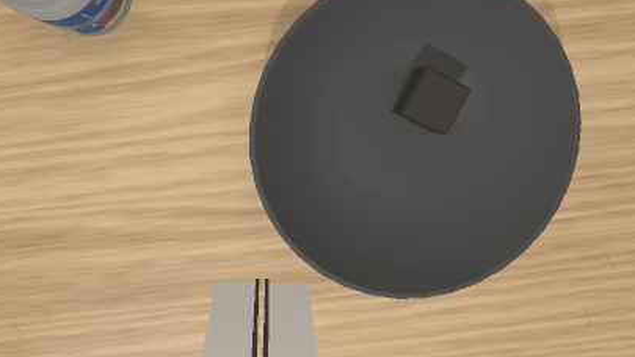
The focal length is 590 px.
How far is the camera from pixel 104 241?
35.8 centimetres

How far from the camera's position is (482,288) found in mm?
388

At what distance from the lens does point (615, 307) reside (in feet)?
1.312

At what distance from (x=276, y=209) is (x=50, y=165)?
145mm

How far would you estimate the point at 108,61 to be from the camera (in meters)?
0.344

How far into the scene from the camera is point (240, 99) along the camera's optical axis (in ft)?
1.167

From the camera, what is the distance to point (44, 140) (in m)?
0.346

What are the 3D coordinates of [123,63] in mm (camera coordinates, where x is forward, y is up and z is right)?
(345, 69, -116)

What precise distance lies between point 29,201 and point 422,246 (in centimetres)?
24.3

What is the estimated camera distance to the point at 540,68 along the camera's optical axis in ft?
1.103

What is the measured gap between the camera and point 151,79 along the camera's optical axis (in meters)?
0.348

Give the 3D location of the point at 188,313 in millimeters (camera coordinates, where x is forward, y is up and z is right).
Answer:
(370, -88, -83)
